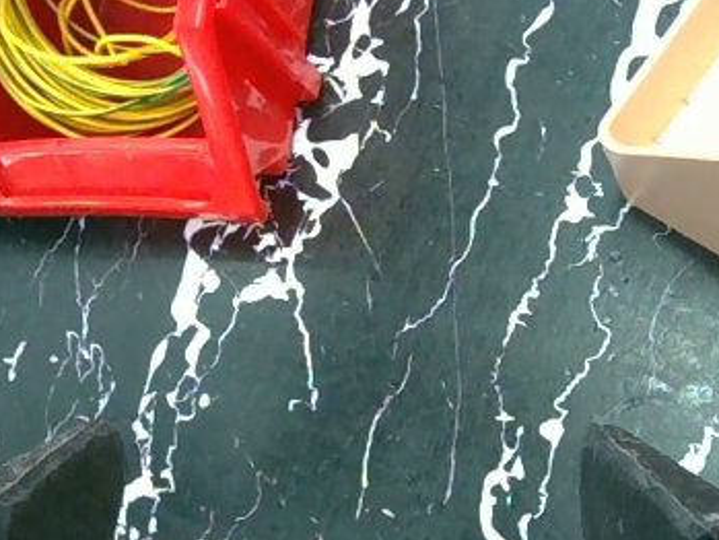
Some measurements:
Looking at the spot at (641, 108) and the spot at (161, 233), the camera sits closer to the spot at (641, 108).
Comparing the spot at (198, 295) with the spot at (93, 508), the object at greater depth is the spot at (198, 295).
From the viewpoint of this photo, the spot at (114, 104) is 31.4 centimetres away.
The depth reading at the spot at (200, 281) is 32.8 centimetres.
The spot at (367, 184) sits 31.0 centimetres from the camera.
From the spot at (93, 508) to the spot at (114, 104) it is 20.8 centimetres.
